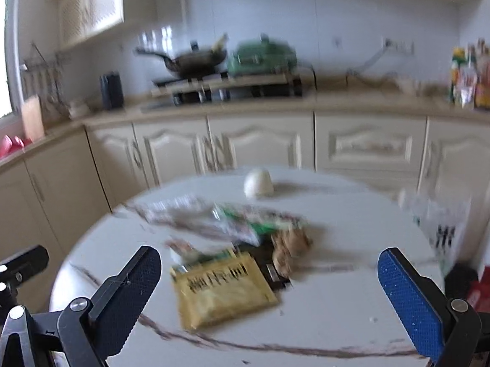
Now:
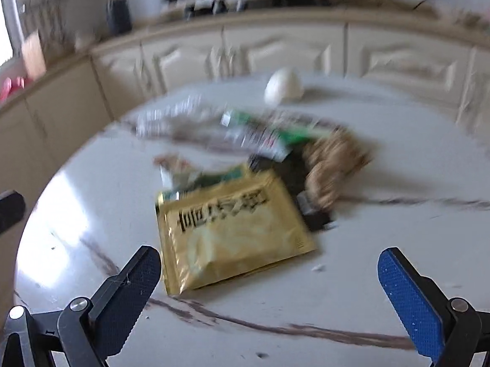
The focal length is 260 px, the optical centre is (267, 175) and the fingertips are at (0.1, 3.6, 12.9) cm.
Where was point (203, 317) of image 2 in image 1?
[207, 342]
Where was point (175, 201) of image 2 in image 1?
[185, 272]
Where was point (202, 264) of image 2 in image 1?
[206, 310]
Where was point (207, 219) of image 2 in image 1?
[208, 284]
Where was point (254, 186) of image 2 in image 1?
[236, 262]
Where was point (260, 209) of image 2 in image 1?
[242, 277]
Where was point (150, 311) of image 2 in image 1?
[172, 341]
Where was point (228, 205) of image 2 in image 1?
[220, 274]
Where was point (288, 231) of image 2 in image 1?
[260, 290]
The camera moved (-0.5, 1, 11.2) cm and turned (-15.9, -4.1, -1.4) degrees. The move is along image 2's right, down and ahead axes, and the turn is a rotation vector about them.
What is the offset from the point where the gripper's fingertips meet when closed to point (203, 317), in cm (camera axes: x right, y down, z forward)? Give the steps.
In image 1: (207, 342)
Lens distortion: too large to triangulate
Depth by eye ~ 14.2 cm
Right of the camera ~ -4.0 cm
Down from the camera ~ 9.0 cm
Offset = (right, down, depth) - fingertips = (-4.0, 9.0, 14.2) - (0.1, 3.6, 12.9) = (-4.1, 5.4, 1.3) cm
Would closing now pinch that exact spot? no
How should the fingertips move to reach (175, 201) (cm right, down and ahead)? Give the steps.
In image 1: (185, 272)
Lens distortion: too large to triangulate
Depth by eye ~ 19.3 cm
Right of the camera ~ -7.2 cm
Down from the camera ~ 2.0 cm
Offset = (right, down, depth) - fingertips = (-7.2, 2.0, 19.3) - (0.1, 3.6, 12.9) = (-7.3, -1.6, 6.4) cm
Would closing now pinch that exact spot? no
